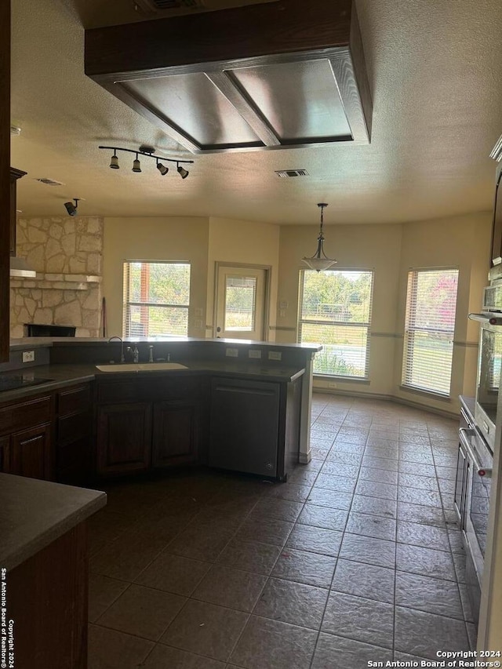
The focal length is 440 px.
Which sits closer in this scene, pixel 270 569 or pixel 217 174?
pixel 270 569

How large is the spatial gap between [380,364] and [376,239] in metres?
1.94

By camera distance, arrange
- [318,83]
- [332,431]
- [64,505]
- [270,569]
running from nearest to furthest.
[64,505], [318,83], [270,569], [332,431]

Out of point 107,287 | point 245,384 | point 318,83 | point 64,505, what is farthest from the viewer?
point 107,287

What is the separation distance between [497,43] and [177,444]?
3297 mm

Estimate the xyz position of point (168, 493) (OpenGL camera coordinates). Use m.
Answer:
(-0.64, -1.23, -3.40)

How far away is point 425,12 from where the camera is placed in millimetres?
1817

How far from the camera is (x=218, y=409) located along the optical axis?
12.2 feet

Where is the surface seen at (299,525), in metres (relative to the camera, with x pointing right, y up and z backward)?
(0.33, -1.30, -3.00)

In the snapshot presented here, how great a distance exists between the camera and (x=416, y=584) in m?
2.42

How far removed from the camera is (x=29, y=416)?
2.72m

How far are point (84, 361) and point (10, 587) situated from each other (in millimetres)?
2965

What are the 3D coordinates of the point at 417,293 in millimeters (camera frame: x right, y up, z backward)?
(2456, 601, -6484)

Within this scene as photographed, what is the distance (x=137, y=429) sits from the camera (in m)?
3.52

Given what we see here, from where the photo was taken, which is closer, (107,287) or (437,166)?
(437,166)

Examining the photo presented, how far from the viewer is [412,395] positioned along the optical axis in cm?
649

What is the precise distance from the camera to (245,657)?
1870mm

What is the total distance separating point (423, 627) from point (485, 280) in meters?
4.59

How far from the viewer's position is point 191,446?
148 inches

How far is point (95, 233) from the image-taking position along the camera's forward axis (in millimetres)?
6996

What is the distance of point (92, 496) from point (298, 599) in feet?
4.82

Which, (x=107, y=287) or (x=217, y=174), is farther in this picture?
(x=107, y=287)

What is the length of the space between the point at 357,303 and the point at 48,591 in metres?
6.37
